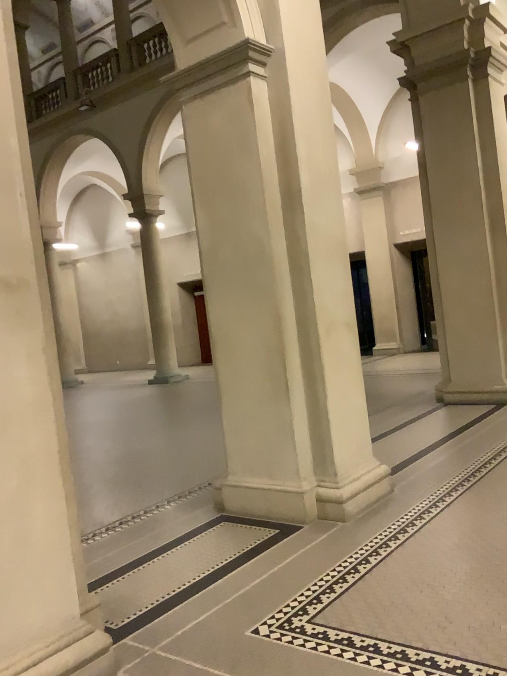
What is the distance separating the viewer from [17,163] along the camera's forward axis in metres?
2.64

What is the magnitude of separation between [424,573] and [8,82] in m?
3.00

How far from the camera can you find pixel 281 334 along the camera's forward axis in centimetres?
436

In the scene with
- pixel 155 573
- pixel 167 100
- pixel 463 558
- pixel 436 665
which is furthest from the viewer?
pixel 167 100

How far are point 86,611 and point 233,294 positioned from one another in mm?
2255

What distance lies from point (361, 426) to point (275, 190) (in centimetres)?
181

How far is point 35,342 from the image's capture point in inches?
103

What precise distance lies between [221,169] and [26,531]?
2809 millimetres

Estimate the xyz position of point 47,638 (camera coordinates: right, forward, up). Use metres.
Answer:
(-0.82, 2.58, -1.20)

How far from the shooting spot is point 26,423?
2553 millimetres

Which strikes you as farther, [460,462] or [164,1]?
[460,462]

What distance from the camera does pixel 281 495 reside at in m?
4.42

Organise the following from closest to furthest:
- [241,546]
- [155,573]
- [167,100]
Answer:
[155,573] < [241,546] < [167,100]

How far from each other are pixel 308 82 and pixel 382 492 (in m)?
2.97

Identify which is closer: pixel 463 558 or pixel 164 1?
pixel 463 558

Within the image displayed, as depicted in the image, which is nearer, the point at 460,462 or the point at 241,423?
the point at 241,423

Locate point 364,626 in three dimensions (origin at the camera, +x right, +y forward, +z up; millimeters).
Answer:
(486, 2811, -1259)

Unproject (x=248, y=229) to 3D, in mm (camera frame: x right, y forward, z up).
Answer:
(-37, 4378, 751)

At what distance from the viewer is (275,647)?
2.74 meters

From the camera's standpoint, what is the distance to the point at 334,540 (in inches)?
153

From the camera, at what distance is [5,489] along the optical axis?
2.48m

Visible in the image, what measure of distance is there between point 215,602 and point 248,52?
3.44 metres

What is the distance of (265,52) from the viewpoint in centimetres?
432
